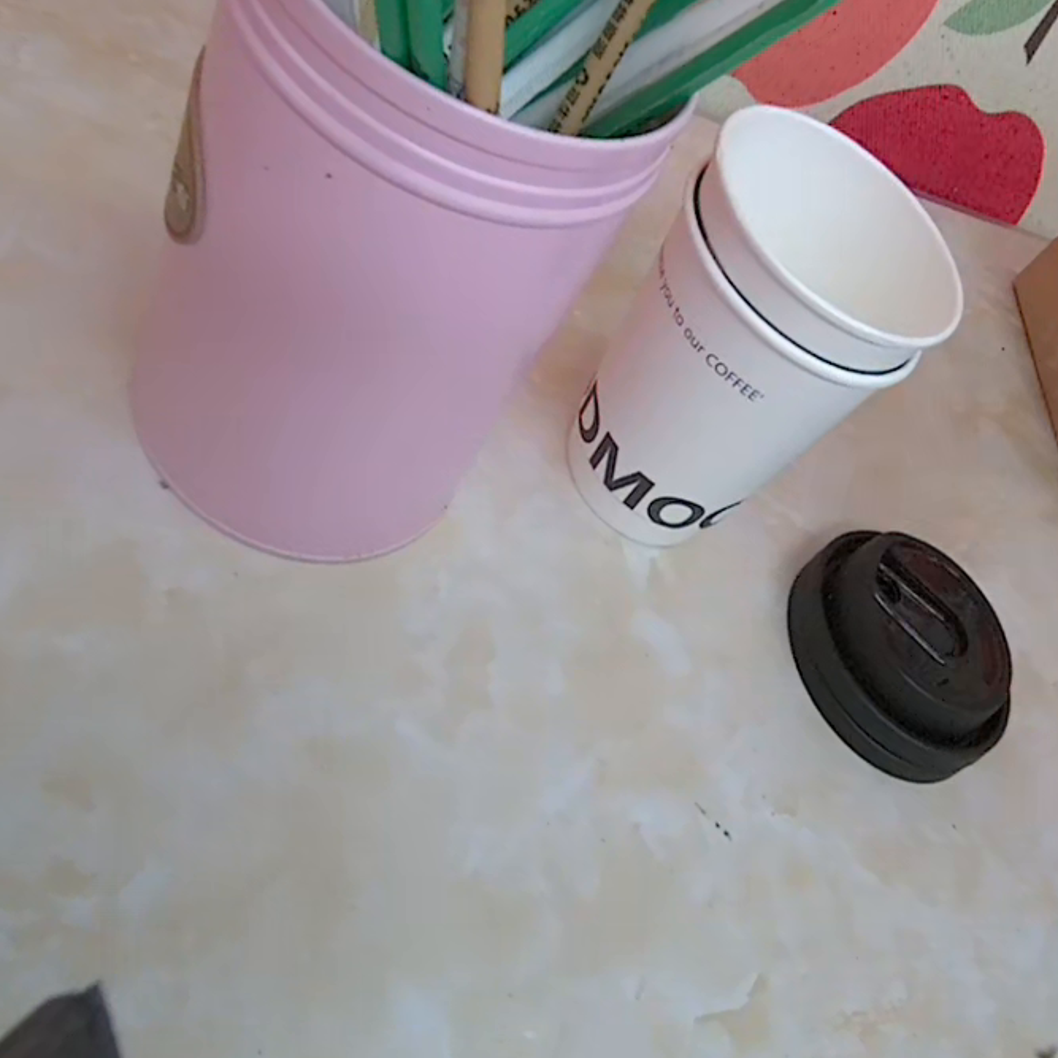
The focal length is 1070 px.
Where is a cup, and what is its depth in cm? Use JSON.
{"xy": [803, 291], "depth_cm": 28.3}
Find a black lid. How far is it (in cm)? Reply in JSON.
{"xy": [898, 641], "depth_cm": 37.3}
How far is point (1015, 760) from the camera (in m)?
0.413
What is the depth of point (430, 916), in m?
0.275
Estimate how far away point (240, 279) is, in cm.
24.8
